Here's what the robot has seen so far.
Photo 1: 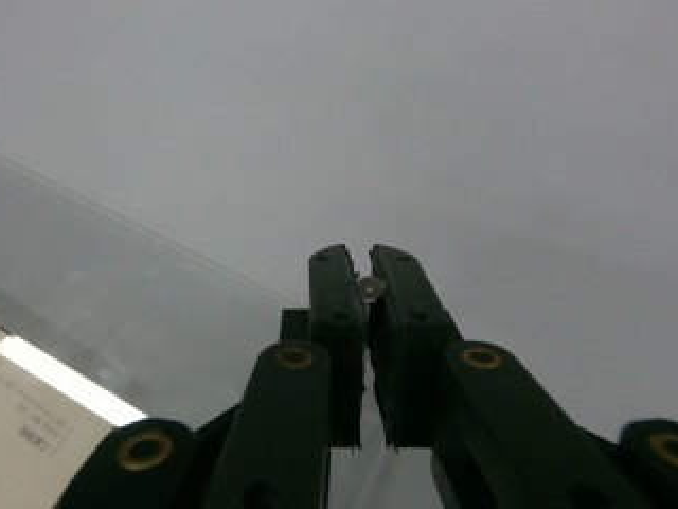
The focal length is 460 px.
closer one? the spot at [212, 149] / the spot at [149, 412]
The spot at [149, 412]
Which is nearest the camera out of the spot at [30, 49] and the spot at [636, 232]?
The spot at [636, 232]
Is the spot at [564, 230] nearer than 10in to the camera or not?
Yes
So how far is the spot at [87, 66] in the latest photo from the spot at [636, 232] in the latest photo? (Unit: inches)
~9in
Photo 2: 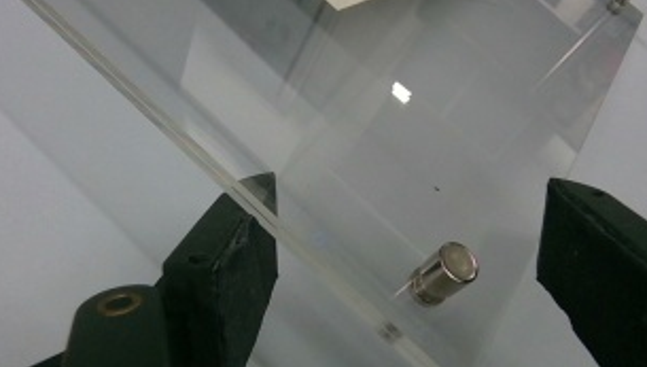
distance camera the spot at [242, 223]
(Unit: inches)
~3in
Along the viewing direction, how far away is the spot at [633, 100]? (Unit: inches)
~8in
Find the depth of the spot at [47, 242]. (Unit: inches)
~5in
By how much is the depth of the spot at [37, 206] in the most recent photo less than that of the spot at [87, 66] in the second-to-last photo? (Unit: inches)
2in
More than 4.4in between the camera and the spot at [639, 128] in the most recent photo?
Yes
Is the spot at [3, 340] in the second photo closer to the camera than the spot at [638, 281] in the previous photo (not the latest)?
Yes
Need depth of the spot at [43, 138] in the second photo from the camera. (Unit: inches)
~6in
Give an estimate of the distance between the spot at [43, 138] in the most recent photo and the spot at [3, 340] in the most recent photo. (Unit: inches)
~2in
